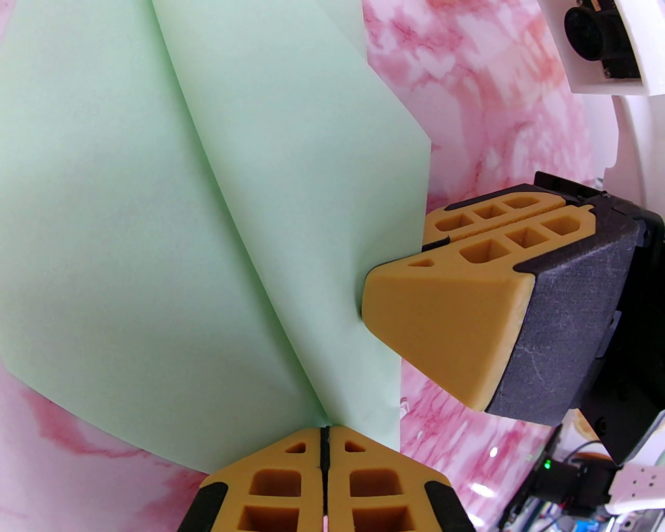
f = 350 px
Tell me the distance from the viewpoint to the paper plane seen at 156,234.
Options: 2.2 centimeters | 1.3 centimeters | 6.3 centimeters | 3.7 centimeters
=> 6.3 centimeters
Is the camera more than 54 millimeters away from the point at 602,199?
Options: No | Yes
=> Yes
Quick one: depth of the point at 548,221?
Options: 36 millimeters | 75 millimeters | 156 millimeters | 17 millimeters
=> 75 millimeters
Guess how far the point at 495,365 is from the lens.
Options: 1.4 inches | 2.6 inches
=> 2.6 inches
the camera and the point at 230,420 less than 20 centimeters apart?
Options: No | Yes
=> Yes
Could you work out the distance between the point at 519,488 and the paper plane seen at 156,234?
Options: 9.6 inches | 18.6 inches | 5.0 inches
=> 18.6 inches
